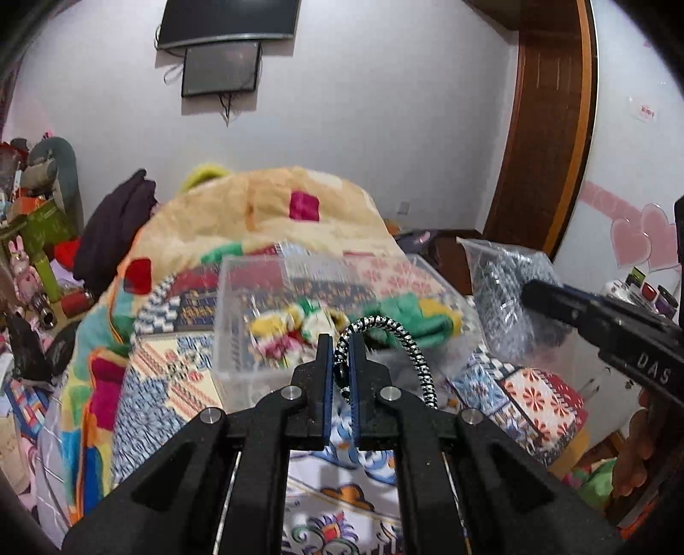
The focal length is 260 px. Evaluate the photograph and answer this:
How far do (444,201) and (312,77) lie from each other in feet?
4.39

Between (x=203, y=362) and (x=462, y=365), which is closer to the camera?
(x=203, y=362)

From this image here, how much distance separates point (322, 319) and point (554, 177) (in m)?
1.99

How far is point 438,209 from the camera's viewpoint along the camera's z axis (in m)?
1.93

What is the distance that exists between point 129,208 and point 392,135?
4.854 ft

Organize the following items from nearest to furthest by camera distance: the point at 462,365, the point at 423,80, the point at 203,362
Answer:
the point at 203,362, the point at 462,365, the point at 423,80

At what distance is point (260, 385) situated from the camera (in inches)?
6.50

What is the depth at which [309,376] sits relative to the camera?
9.3 centimetres

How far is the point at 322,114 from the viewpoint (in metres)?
1.28

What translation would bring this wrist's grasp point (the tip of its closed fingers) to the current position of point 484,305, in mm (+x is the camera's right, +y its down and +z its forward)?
(86, -17, 10)

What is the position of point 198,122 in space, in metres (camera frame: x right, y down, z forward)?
(-0.765, -0.812, 1.062)

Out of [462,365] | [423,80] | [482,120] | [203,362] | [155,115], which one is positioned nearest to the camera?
[203,362]

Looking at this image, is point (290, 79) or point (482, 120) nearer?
point (290, 79)

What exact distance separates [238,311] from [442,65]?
1.91 metres

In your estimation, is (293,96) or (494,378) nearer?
(494,378)

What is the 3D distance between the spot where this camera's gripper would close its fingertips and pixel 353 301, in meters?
0.23

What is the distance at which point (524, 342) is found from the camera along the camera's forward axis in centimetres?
11.6

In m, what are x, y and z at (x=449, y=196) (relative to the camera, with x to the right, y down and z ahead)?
(0.840, -0.628, 1.892)

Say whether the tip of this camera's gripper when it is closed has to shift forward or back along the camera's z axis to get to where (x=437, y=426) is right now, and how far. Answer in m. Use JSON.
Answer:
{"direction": "back", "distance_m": 0.062}

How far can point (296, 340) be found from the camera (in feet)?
0.67

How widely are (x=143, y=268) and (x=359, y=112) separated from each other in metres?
1.39

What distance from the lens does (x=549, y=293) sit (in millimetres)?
110

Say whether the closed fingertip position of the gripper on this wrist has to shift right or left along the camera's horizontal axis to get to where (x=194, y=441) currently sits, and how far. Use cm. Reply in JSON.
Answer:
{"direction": "left", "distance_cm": 4.0}

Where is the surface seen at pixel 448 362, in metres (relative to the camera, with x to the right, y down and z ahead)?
(0.105, 0.087, 0.238)

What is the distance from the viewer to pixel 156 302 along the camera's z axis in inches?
13.40

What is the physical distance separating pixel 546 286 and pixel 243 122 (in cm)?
147.9

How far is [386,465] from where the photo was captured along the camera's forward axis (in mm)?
176
